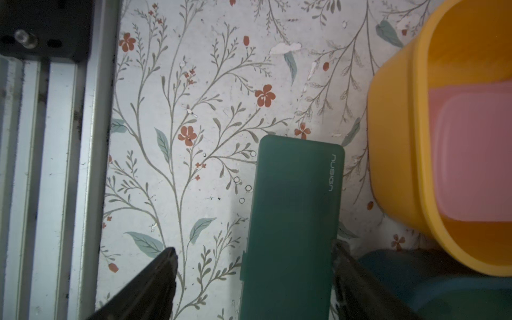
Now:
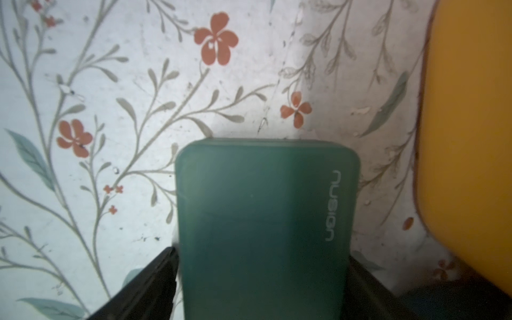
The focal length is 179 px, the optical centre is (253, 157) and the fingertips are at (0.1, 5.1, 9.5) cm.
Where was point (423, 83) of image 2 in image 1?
[368, 124]
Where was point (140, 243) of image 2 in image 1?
[208, 200]
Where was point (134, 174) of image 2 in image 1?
[213, 157]
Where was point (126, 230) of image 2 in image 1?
[202, 191]
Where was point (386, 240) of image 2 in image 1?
[358, 216]
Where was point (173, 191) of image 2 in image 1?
[233, 169]
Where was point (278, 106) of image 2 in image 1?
[293, 128]
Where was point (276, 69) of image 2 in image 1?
[293, 111]
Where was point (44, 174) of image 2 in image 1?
[166, 153]
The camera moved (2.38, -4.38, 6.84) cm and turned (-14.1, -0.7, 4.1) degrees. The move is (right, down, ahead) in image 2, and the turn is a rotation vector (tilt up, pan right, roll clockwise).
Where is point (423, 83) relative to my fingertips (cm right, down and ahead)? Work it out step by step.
Match in image 1: (368, 124)
Lens distortion: small
Without the rotation = (368, 124) rotated by (14.1, 0.7, -4.1) degrees = (377, 65)
Disparity in x = 377 - 423 = -46 px
Pixels from centre = 377 - 253 = 124 px
Depth = (focal length * move right - pixels from centre * move ahead) / disparity = (179 * 2.38 - 124 * 6.84) / (-46) = (426.02 - 848.16) / (-46) = -422.14 / (-46) = 9.2 cm
Right of the camera: about 8.8 cm
Down from the camera: about -3.5 cm
From the fingertips = (right, down, depth) - fingertips = (8.8, -3.5, 9.2) - (0.1, 5.1, 9.5) = (8.7, -8.6, -0.3) cm
Is that point where the fingertips would close? no
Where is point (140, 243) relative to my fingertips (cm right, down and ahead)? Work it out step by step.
Match in image 1: (208, 200)
Lens distortion: small
Without the rotation = (208, 200) rotated by (14.1, 0.7, -4.1) degrees = (213, 158)
Disparity in y = 158 - 243 = -85 px
Pixels from centre = 158 - 157 = 1 px
Depth = (focal length * move down - pixels from centre * move ahead) / disparity = (179 * (-4.38) - 1 * 6.84) / (-85) = (-784.02 - 6.84) / (-85) = -790.86 / (-85) = 9.3 cm
Right of the camera: about -5.9 cm
Down from the camera: about 4.2 cm
From the fingertips = (right, down, depth) - fingertips = (-5.9, 4.2, 9.3) - (0.1, 5.1, 9.5) = (-6.0, -0.9, -0.2) cm
Is that point where the fingertips would close? no
